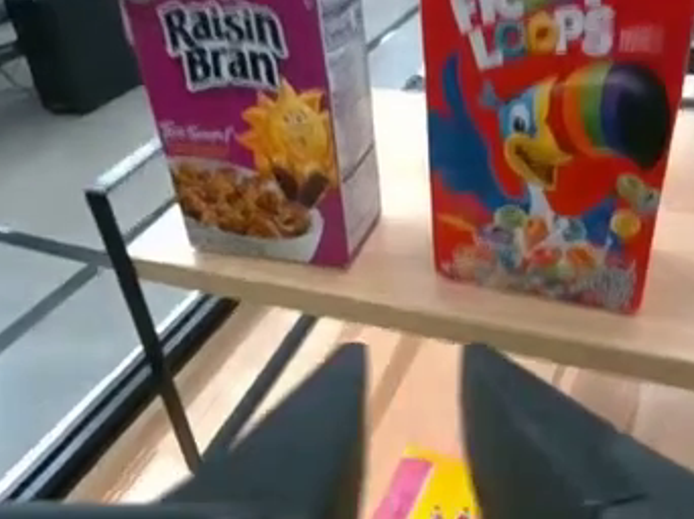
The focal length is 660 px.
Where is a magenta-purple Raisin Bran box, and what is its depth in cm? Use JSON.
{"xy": [250, 78], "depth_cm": 22.2}
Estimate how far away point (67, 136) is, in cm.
296.4
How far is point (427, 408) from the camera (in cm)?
38.6
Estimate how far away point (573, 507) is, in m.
0.06
